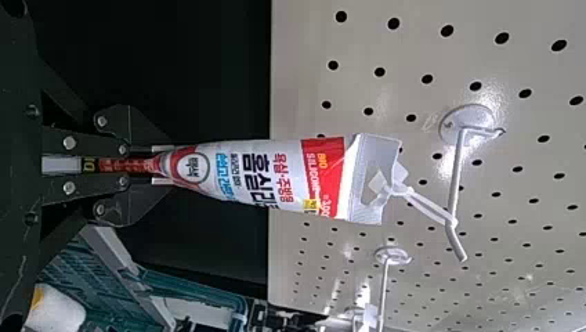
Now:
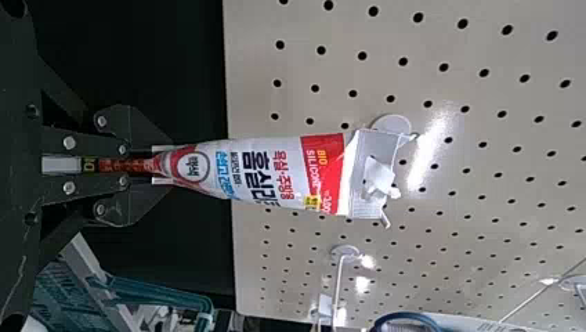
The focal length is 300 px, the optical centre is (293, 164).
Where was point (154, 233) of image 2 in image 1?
[186, 220]
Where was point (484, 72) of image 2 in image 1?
out of view
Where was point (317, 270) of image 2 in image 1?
[357, 270]
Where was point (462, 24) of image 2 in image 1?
out of view
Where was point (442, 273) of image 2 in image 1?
[502, 284]
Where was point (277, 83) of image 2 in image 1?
[332, 65]
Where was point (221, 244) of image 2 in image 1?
[255, 235]
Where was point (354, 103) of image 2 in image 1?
[427, 90]
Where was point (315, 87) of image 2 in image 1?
[380, 71]
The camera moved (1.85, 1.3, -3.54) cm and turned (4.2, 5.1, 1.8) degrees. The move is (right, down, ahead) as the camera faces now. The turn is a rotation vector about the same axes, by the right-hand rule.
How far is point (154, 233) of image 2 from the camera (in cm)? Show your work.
In image 1: (186, 220)
Lens distortion: small
Corrected for the turn = (186, 220) rotated by (-4.2, -5.1, -1.8) degrees = (155, 250)
Parallax in y = 250 - 233 = 17 px
Pixels from centre = 250 - 164 = 86 px
Depth = (focal length × move down - pixels from centre × move ahead) / parallax = (300 × 1.3 - 86 × (-3.54)) / 17 = (390 - (-304.44)) / 17 = 694.44 / 17 = 40.8 cm
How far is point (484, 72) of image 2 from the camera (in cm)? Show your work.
In image 1: out of view, so can't triangulate
Depth ≈ 21.2 cm
